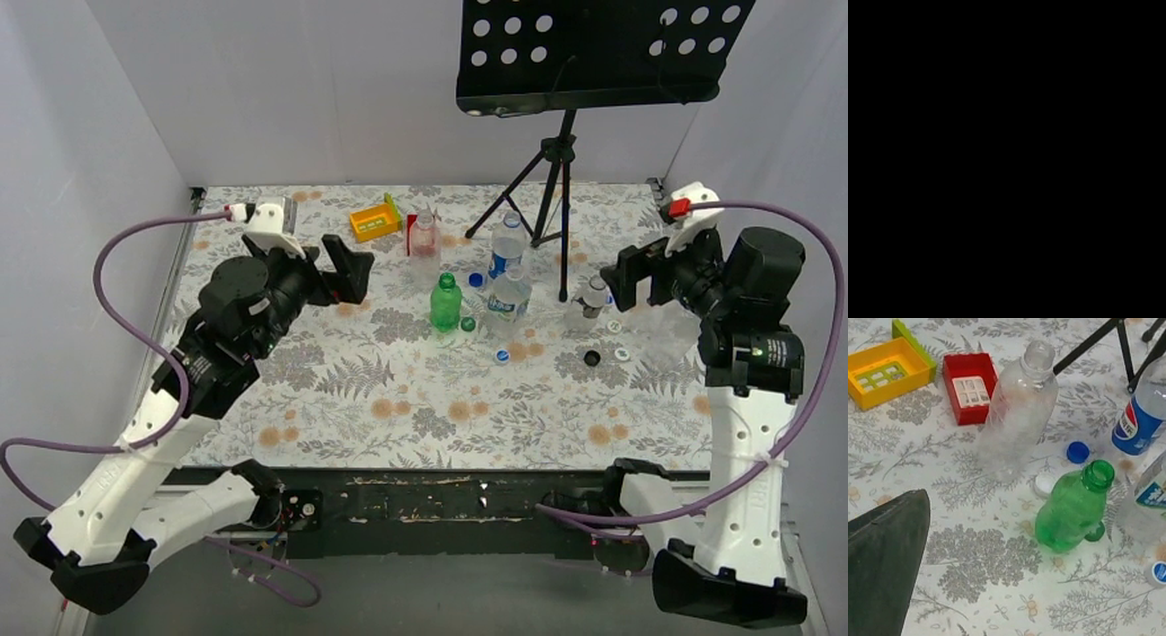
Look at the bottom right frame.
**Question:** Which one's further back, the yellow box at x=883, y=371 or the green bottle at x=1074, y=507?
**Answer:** yellow box

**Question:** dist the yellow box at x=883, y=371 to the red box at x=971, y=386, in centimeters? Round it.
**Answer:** 12

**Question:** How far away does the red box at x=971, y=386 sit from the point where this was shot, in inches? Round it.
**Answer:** 25

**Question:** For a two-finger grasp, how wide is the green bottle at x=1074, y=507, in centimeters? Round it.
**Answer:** 6

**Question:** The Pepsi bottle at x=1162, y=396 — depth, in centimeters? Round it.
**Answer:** 48

